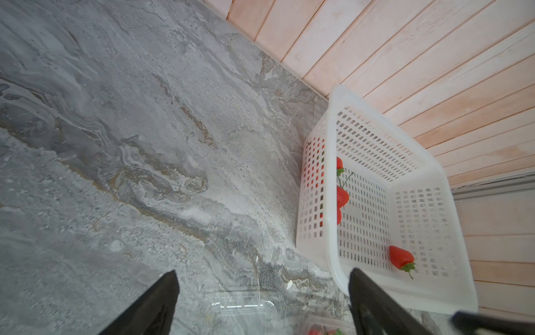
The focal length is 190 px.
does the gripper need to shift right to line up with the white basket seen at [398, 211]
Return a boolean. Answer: True
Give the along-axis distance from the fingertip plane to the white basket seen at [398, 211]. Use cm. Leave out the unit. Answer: 27
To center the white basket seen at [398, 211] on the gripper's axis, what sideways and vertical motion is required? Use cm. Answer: 30 right, 18 down
